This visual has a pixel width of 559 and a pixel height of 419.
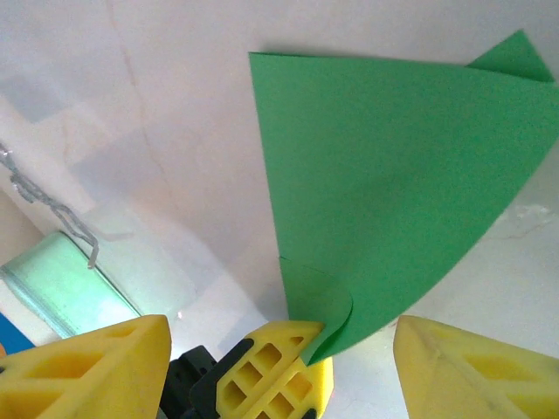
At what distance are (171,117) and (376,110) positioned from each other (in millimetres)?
107

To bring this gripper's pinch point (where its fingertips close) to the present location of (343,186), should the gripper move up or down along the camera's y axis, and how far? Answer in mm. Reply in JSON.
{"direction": "up", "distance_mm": 42}

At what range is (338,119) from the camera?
0.369ft

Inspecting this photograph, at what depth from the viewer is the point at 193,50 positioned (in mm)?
134

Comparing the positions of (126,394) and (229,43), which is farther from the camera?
(229,43)

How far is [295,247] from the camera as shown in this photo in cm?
17.0

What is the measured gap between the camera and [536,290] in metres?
0.108

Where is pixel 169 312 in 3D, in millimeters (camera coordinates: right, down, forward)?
(-128, 121, 405)

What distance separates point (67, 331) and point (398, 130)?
51.3cm

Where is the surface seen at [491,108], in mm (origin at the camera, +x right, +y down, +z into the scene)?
(53, -25, 84)

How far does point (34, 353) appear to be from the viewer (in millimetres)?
69

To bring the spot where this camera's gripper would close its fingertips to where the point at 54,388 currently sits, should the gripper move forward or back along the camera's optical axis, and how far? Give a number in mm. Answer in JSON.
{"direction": "back", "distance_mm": 35}

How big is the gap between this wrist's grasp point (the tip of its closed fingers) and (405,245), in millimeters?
60

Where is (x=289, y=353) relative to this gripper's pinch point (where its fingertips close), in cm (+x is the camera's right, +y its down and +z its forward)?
(0.4, 3.5, 7.0)

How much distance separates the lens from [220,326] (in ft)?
1.061

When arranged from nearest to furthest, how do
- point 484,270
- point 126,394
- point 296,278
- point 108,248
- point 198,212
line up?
point 126,394 < point 484,270 < point 296,278 < point 198,212 < point 108,248

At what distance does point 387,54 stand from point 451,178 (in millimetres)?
40

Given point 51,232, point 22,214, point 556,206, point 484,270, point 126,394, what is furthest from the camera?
point 22,214

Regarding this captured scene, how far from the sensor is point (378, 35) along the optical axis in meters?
0.091

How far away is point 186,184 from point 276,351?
105 mm

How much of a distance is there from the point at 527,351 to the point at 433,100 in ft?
0.206

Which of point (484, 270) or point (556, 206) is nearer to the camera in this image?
point (556, 206)

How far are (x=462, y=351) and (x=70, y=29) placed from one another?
219mm

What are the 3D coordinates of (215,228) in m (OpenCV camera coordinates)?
(-0.038, 0.011, 0.211)

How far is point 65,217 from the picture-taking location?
0.425m

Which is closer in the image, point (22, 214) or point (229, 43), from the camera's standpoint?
point (229, 43)

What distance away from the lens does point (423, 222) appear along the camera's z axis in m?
0.115
